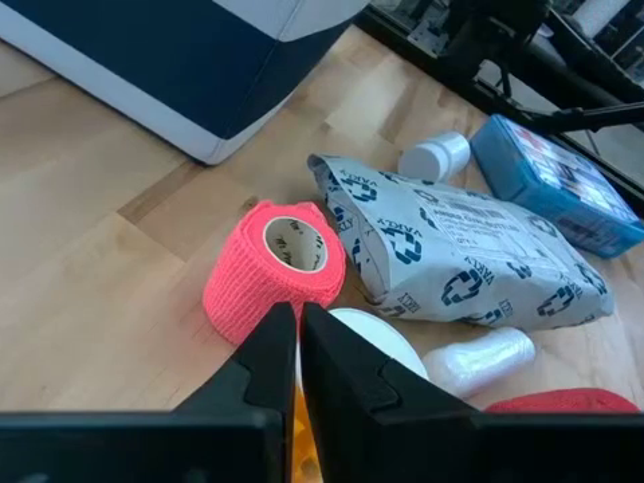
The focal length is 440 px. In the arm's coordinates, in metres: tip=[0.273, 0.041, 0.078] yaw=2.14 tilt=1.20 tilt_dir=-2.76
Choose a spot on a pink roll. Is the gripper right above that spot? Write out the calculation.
Pink roll: pixel (275, 269)
Spot straight below the gripper: (185, 449)
Offset right in the image: about 0.011 m
Offset up in the image: about 0.050 m
Image right, in the arm's axes = (cos(yaw), sin(yaw)) = (cos(2.14), sin(2.14)) = (-0.539, 0.842)
Image up, in the arm's axes = (-sin(yaw), cos(yaw)) = (-0.842, -0.539)
Move = offset right * image right + offset up * image up = 0.011 * (-0.539, 0.842) + 0.050 * (-0.842, -0.539) = (-0.048, -0.018) m
Goal = tip + move = (0.273, 0.041) + (-0.048, -0.018) = (0.225, 0.023) m
Length of the move = sqrt((-0.048)^2 + (-0.018)^2) = 0.051 m
Lined up (within 0.02 m)? 0.051 >= 0.02, so no
